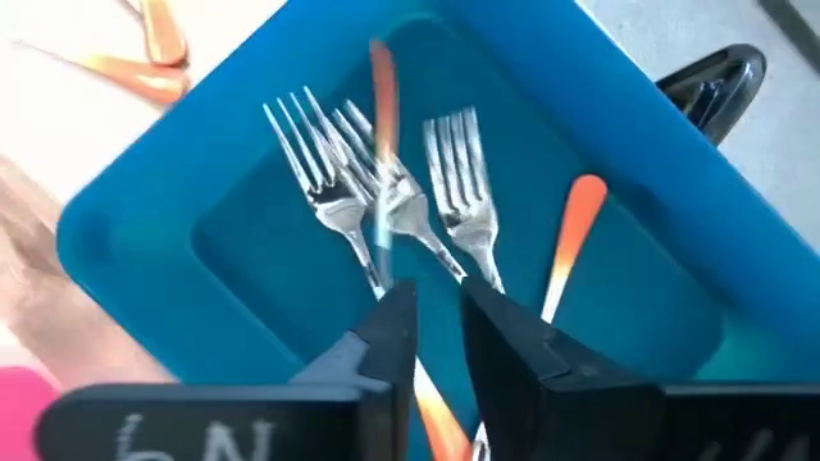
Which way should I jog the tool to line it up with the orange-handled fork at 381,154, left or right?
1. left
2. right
1
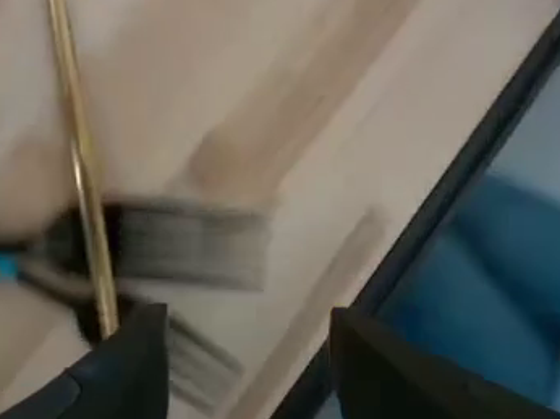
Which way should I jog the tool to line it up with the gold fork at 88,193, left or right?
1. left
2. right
1
